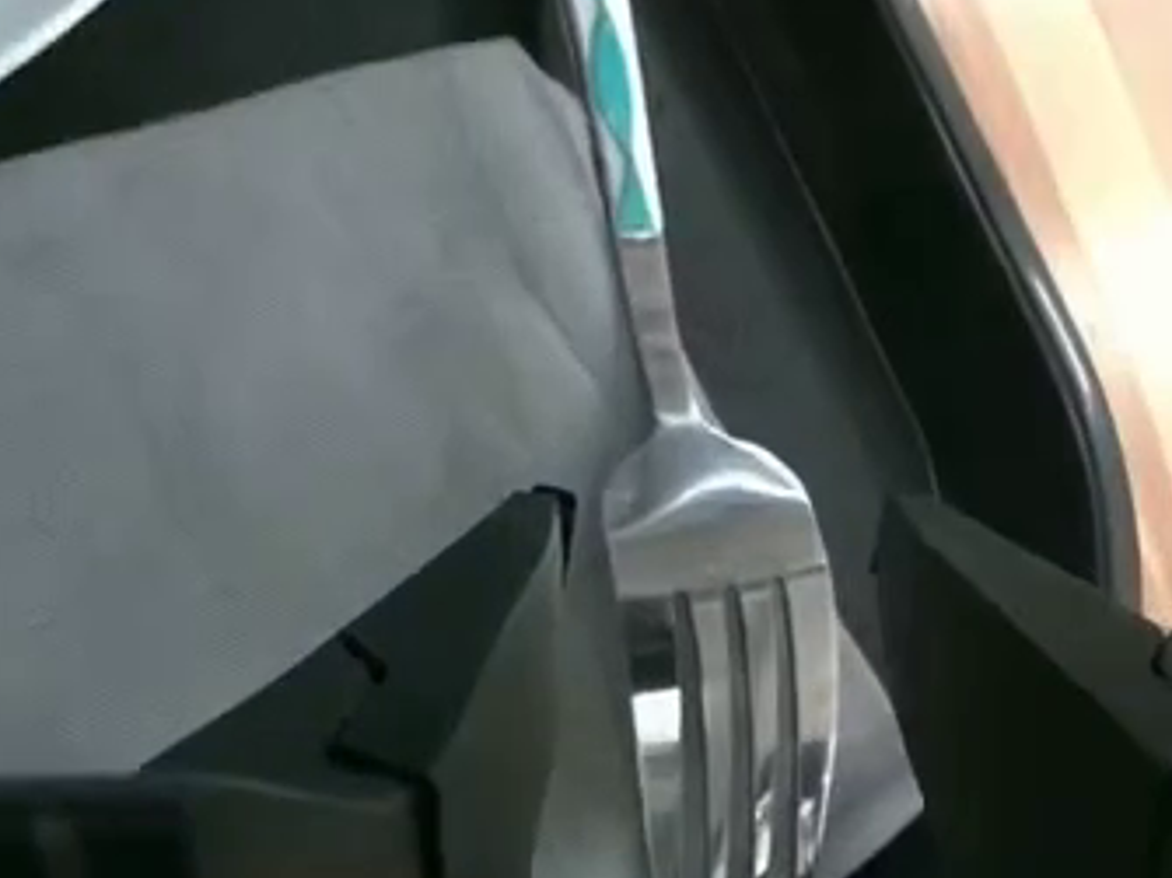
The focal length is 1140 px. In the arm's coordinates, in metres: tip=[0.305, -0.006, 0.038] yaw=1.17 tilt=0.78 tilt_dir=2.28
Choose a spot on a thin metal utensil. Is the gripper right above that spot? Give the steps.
Thin metal utensil: pixel (708, 515)
Where the gripper would land: (627, 586)
Gap right in the picture ≈ 0.009 m
Gap up in the picture ≈ 0.008 m
Picture right, in the arm's axes = (cos(yaw), sin(yaw)) = (cos(1.17), sin(1.17)) = (0.390, 0.921)
Picture up, in the arm's axes = (-sin(yaw), cos(yaw)) = (-0.921, 0.390)
Move = gap right × picture right + gap up × picture up = 0.009 × (0.390, 0.921) + 0.008 × (-0.921, 0.390) = (-0.004, 0.011) m
Goal = tip + move = (0.305, -0.006) + (-0.004, 0.011) = (0.301, 0.005) m
Length of the move = √((-0.004)² + 0.011²) = 0.012 m
Lined up (within 0.02 m)? 0.012 < 0.02, so yes
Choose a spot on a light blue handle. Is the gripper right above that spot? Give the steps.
Light blue handle: pixel (631, 169)
Where the gripper would land: (627, 586)
Gap right in the picture ≈ 0.002 m
Gap up in the picture ≈ 0.056 m
Picture right, in the arm's axes = (cos(yaw), sin(yaw)) = (cos(1.17), sin(1.17)) = (0.390, 0.921)
Picture up, in the arm's axes = (-sin(yaw), cos(yaw)) = (-0.921, 0.390)
Move = gap right × picture right + gap up × picture up = 0.002 × (0.390, 0.921) + 0.056 × (-0.921, 0.390) = (-0.051, 0.024) m
Goal = tip + move = (0.305, -0.006) + (-0.051, 0.024) = (0.254, 0.018) m
Length of the move = √((-0.051)² + 0.024²) = 0.056 m
Lined up (within 0.02 m)? 0.056 ≥ 0.02, so no
